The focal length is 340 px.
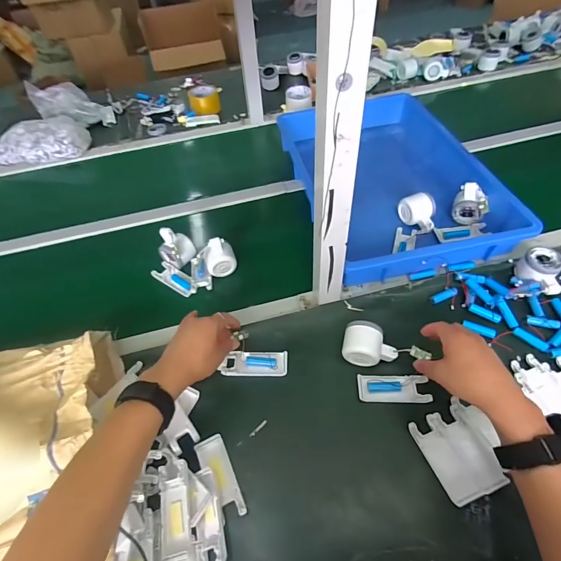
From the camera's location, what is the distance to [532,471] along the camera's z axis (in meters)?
0.338

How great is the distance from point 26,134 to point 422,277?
1206mm

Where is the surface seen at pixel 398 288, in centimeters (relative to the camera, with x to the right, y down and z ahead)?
(22.0, 1.5, 63.5)

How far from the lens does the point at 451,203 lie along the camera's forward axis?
767mm

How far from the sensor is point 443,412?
496 millimetres

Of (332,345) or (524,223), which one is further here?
(524,223)

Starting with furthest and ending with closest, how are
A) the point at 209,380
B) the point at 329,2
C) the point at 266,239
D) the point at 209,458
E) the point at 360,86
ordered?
the point at 266,239 > the point at 209,380 > the point at 209,458 > the point at 360,86 > the point at 329,2

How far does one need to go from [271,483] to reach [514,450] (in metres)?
0.291

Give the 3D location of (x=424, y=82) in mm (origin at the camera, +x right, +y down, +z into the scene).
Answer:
(518, -711, 1227)

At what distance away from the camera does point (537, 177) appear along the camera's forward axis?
4.751ft

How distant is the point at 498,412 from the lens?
1.194 feet

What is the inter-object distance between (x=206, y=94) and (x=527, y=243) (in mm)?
1041

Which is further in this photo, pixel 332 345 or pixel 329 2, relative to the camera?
pixel 332 345

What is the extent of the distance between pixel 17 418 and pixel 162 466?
0.671ft

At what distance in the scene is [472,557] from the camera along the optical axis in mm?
401

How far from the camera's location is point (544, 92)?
4.588 ft

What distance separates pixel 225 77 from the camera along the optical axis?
1375 millimetres

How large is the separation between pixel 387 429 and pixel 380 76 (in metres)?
1.257

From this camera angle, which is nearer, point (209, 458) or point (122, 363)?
point (209, 458)

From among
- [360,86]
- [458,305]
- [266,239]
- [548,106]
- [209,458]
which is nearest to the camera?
[360,86]

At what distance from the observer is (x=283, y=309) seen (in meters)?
0.624

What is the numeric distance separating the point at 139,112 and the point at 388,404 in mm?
1231

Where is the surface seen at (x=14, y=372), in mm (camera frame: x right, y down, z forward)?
(-392, 136, 506)
